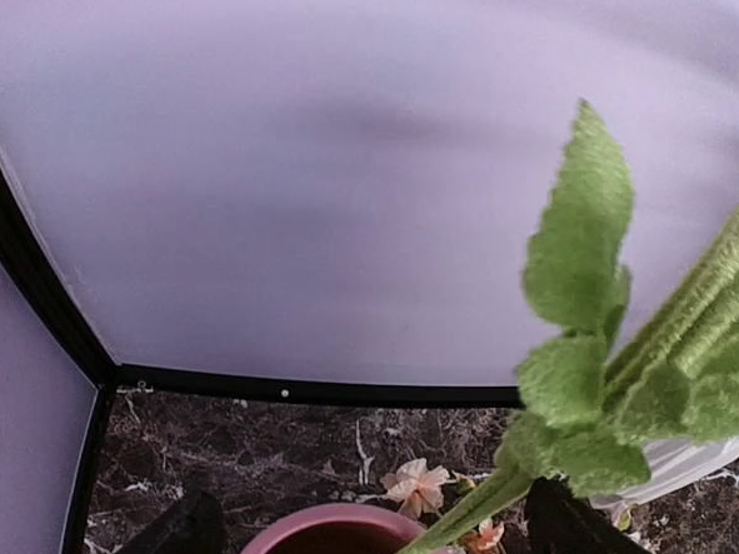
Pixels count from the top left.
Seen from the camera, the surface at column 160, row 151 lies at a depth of 25 cm.
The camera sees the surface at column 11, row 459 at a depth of 28 cm.
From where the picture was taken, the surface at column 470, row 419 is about 46 cm away.
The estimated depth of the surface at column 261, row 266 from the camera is 33 cm.
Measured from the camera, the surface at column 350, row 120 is 24 cm away.
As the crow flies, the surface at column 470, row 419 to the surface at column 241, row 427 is 25 cm.
